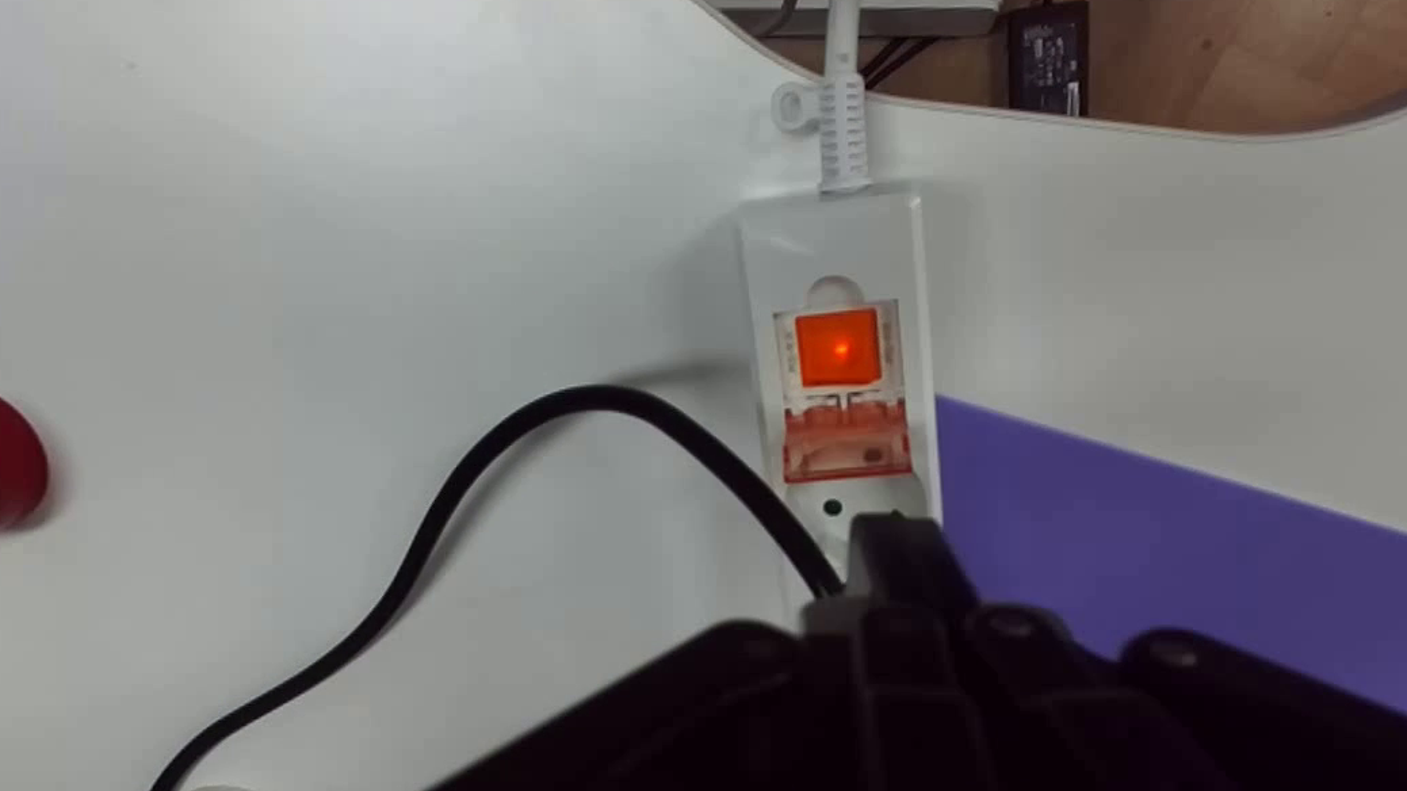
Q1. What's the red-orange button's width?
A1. 0.021 m

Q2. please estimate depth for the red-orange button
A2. 0.261 m

